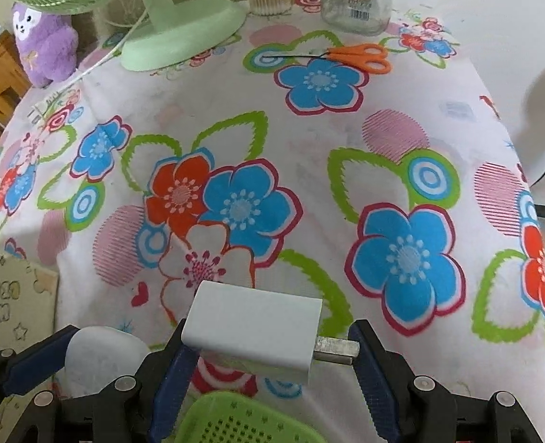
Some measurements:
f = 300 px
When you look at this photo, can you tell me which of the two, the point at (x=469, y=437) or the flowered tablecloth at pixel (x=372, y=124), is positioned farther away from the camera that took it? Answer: the flowered tablecloth at pixel (x=372, y=124)
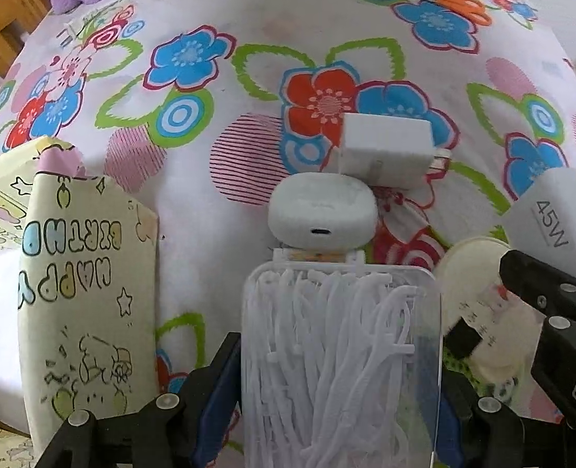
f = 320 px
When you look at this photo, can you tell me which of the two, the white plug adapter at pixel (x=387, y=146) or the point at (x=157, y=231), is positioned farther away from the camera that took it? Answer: the point at (x=157, y=231)
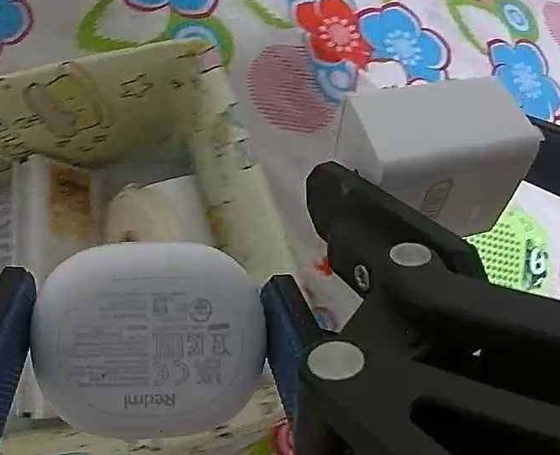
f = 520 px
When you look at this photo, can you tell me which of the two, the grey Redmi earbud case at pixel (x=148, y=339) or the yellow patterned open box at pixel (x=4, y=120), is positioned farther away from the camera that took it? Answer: the yellow patterned open box
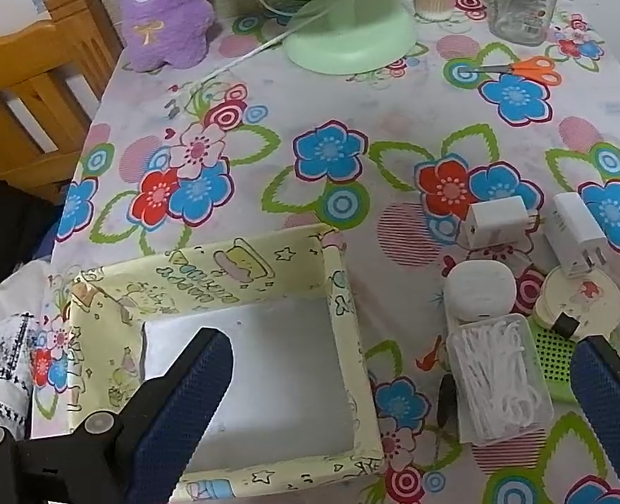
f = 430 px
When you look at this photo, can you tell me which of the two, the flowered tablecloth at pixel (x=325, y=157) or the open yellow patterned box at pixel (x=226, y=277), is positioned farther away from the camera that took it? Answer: the flowered tablecloth
